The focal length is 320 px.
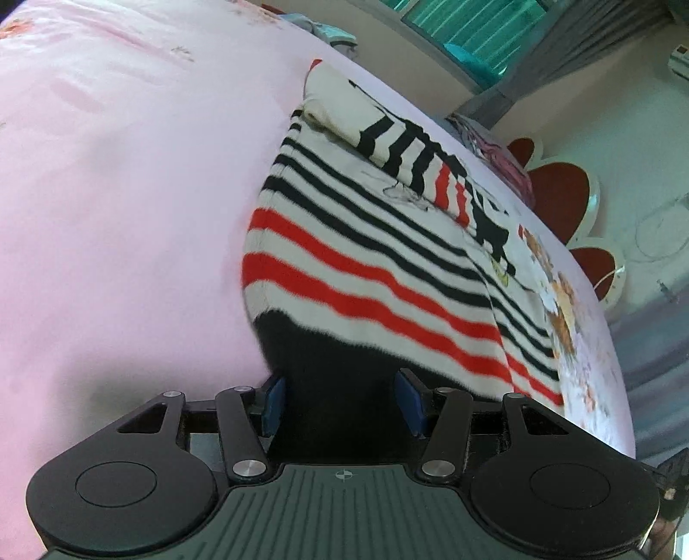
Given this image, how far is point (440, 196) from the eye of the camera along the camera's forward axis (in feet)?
1.182

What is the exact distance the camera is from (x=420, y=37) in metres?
1.428

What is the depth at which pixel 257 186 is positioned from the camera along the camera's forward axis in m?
0.192

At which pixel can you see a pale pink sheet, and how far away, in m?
[120, 206], 0.128 m

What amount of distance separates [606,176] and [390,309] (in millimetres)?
1837

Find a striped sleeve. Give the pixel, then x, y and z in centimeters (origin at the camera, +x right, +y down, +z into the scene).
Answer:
[413,159], at (7.9, -16.5, 35.4)

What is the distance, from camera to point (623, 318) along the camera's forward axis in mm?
925

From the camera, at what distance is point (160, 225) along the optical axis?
0.139 m

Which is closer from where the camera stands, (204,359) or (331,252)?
(204,359)

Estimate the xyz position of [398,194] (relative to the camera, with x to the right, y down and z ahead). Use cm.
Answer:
(5.1, -10.2, 30.5)

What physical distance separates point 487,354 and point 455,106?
2.094m

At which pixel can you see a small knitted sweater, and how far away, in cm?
(374, 275), 21.6 cm

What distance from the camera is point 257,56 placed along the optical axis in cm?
28.4

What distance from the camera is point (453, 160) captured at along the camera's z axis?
1.695 feet

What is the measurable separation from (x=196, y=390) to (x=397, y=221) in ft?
0.705

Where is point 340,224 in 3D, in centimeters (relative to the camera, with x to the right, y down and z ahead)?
(-0.4, -5.1, 22.1)

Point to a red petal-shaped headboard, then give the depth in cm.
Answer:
(560, 189), 141.0 cm

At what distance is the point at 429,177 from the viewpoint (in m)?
0.358

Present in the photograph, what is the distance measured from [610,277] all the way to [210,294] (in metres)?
1.467

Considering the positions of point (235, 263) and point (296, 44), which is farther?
point (296, 44)

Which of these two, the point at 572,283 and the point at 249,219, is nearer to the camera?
the point at 249,219
